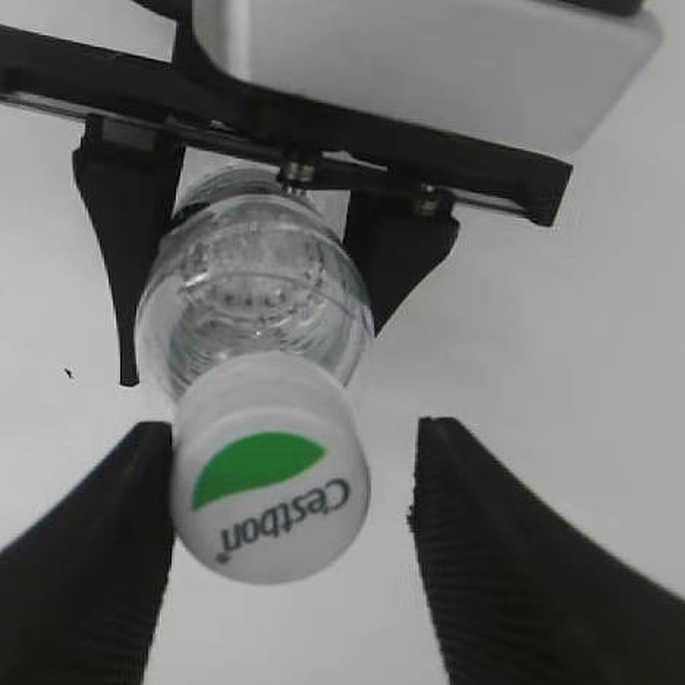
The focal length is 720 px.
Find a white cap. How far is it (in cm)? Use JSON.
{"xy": [269, 484], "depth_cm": 10.7}
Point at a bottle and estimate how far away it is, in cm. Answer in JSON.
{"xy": [255, 316], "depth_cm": 15.5}
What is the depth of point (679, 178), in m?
0.296
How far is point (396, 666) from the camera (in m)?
0.328
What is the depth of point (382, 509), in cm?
30.9
